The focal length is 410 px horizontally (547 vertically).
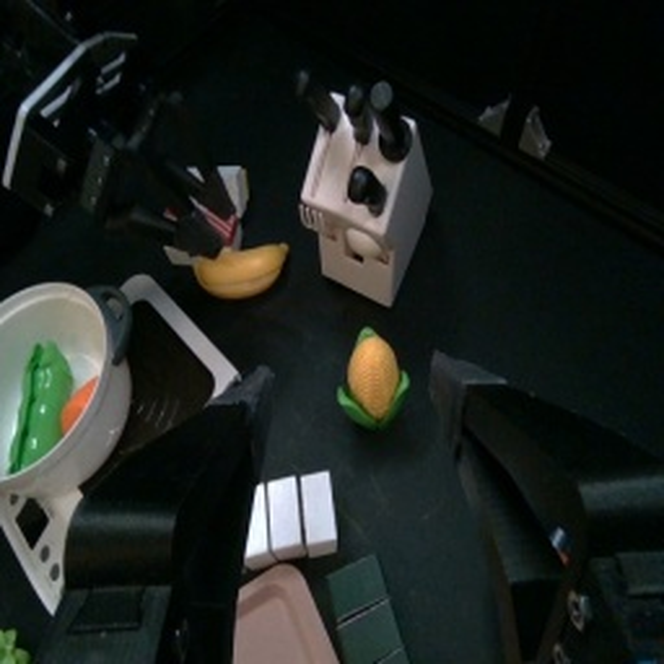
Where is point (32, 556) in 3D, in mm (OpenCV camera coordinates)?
(-230, 129, 307)

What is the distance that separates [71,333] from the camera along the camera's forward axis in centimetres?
35.5

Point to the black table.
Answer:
(556, 315)

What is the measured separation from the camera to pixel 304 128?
513 mm

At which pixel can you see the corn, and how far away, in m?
(374, 382), 0.296 m

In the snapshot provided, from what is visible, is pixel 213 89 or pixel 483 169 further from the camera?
pixel 213 89

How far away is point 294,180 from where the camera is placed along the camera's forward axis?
18.73 inches

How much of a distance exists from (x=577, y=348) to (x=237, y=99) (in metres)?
0.467

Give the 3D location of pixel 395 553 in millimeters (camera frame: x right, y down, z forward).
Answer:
(45, 124, 301)

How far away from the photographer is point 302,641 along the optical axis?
0.279m

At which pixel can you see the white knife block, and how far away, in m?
[330,180], 0.309 m

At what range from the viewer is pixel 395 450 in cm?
33.4

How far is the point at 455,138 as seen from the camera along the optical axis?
482mm

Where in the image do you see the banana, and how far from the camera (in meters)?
(239, 268), 0.389 meters

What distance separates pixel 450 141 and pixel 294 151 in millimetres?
187

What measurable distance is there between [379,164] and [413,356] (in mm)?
133

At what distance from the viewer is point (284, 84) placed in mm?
553

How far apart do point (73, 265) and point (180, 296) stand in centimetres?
14.1

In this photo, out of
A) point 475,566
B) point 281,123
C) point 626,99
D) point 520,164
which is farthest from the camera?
point 281,123

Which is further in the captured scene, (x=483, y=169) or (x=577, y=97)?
(x=483, y=169)

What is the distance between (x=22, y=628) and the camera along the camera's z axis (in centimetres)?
29.8
